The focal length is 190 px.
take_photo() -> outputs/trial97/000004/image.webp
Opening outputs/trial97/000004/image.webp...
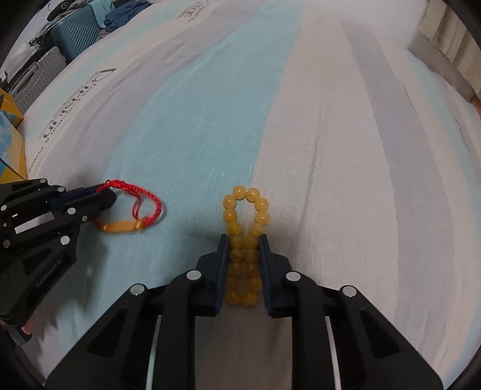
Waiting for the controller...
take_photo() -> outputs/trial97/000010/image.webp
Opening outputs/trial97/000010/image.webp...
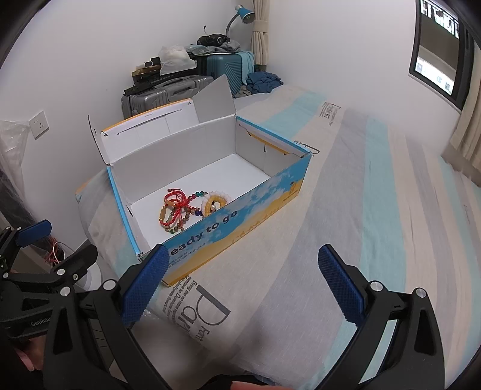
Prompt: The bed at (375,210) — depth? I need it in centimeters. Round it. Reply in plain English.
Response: It's about 42 cm away.

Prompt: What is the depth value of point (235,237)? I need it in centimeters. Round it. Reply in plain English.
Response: About 32 cm from the camera.

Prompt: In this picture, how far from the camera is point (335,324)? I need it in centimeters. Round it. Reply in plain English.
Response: 23 cm.

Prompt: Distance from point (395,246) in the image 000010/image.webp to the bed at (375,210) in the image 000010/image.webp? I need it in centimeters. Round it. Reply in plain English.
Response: roughly 12 cm

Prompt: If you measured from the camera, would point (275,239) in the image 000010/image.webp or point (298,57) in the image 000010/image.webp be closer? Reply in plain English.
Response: Point (275,239) in the image 000010/image.webp, by the look of it.

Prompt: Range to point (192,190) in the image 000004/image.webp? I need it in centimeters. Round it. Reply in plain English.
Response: Point (192,190) in the image 000004/image.webp sits about 14 cm away.

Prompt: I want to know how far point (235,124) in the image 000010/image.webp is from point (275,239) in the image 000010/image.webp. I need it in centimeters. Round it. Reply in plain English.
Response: Best guess: 31 cm.

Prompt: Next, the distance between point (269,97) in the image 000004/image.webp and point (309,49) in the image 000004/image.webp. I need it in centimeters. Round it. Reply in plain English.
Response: Estimated: 22 cm.

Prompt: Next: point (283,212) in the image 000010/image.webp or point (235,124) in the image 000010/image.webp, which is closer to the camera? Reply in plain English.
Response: It's point (283,212) in the image 000010/image.webp.

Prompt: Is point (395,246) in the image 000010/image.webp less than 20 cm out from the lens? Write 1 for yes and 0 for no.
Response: 0

